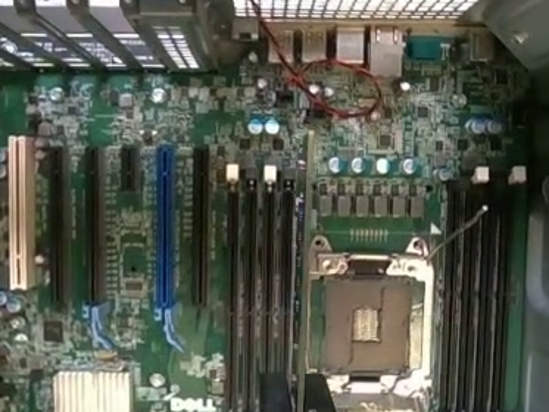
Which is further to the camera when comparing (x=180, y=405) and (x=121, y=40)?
(x=180, y=405)

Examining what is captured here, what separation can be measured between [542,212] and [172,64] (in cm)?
21.9

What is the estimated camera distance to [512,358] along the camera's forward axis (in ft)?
1.109

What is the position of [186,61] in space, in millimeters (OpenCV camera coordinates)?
(-46, -75, 300)

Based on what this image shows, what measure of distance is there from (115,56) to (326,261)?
158 mm

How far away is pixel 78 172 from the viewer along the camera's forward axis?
0.329m

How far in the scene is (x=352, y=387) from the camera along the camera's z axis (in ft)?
1.093

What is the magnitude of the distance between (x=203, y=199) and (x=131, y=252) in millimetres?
53

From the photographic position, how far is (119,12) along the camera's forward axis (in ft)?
0.745

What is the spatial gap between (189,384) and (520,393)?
0.193 m

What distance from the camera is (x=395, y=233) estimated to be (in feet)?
1.101

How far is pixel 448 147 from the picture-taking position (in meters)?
0.335

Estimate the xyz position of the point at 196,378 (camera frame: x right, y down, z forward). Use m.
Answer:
(-0.046, 0.102, 0.335)

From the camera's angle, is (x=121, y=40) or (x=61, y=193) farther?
(x=61, y=193)

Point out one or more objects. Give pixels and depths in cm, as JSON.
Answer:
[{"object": "processor socket", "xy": [367, 325], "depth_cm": 33.5}, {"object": "silver heatsink", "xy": [94, 405], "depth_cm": 32.8}]

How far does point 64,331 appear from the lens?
332 millimetres

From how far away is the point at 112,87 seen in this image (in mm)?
330

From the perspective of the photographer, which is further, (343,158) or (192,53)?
(343,158)
